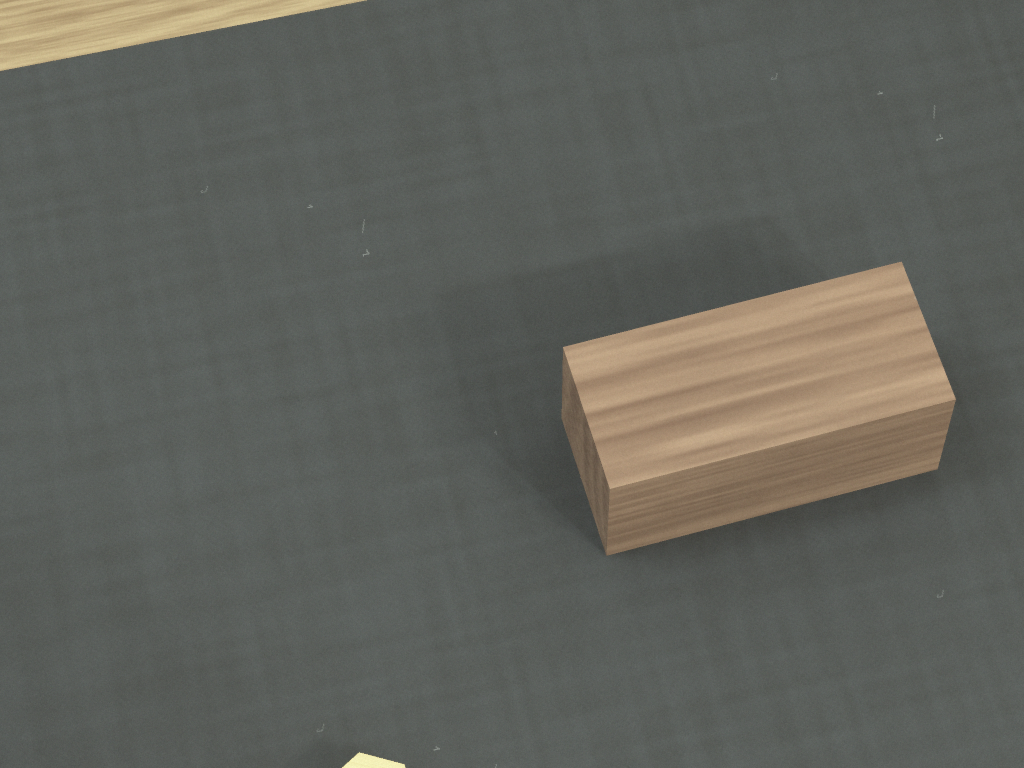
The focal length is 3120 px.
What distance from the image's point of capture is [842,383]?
0.747 metres

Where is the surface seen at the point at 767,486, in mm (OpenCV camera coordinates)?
(62, 25, 758)

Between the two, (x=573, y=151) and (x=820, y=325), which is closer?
(x=820, y=325)

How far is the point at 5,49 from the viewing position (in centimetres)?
197.1

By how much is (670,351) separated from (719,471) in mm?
32

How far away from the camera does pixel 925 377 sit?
0.747m

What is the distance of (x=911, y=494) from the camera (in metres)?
0.775

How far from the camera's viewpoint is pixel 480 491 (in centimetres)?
77.6

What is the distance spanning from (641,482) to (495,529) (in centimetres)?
5.1

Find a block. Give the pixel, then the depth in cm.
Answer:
(755, 407), 74.4 cm

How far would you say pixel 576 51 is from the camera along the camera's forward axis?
836 mm

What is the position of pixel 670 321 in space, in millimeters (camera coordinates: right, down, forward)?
(38, -15, 755)

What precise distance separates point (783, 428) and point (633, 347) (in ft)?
0.136

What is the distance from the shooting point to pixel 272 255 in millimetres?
808

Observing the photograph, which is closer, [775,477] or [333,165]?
[775,477]

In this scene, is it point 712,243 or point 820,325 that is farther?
point 712,243

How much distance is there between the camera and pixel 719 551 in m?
0.768

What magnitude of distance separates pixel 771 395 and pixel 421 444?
3.66 inches
